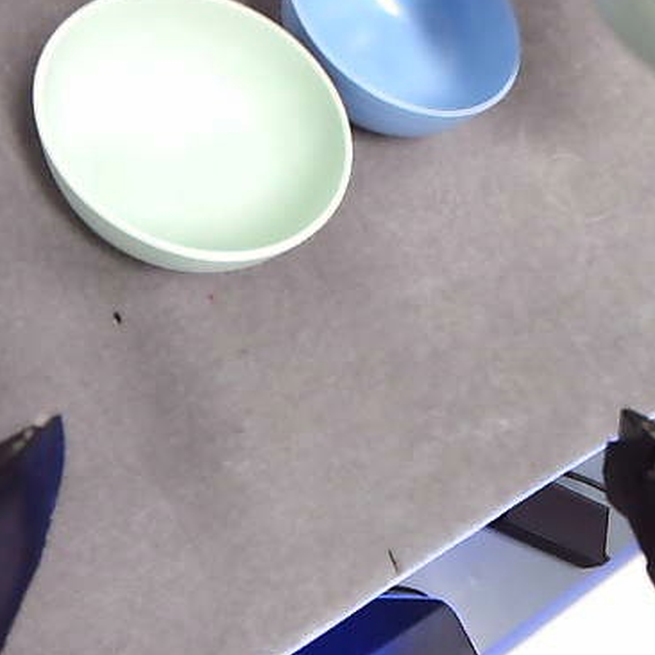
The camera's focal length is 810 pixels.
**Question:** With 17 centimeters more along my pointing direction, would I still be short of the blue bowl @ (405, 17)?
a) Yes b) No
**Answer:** a)

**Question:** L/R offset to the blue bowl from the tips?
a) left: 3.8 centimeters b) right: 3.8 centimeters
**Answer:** b)

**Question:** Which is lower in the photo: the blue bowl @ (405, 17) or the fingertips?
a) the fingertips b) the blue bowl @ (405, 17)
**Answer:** a)

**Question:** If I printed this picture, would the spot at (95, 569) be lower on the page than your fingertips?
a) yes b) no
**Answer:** a)

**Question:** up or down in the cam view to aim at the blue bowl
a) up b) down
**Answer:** a)

